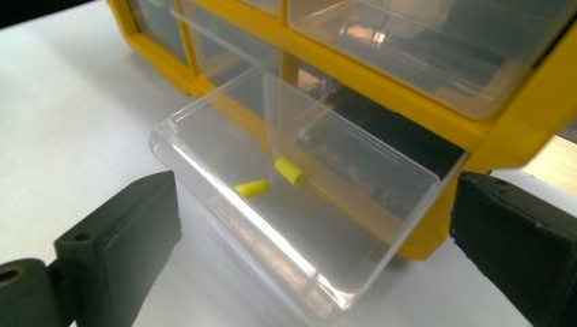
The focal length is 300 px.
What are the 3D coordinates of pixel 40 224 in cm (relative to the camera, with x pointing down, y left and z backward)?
(4.6, 18.6, -22.0)

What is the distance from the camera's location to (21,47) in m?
0.364

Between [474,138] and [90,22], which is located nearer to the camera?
[474,138]

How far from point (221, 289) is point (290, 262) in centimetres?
11.2

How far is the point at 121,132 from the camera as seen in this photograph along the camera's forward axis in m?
0.278

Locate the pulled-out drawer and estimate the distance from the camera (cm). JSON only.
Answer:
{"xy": [293, 205], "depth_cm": 23.3}

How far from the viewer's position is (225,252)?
0.686 ft

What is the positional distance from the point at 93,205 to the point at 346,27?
224 millimetres

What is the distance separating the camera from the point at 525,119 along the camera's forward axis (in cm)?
10.4

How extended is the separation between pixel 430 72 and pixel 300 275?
0.099 m

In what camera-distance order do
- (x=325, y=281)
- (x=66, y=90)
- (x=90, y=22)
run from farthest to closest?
1. (x=90, y=22)
2. (x=66, y=90)
3. (x=325, y=281)

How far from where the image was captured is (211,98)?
157mm

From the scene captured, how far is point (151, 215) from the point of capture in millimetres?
75

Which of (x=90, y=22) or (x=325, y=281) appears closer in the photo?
(x=325, y=281)

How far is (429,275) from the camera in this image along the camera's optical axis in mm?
201

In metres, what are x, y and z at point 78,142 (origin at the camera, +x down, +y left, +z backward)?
(-0.019, 0.193, -0.270)

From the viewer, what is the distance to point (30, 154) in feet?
0.855

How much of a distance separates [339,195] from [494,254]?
13.4cm
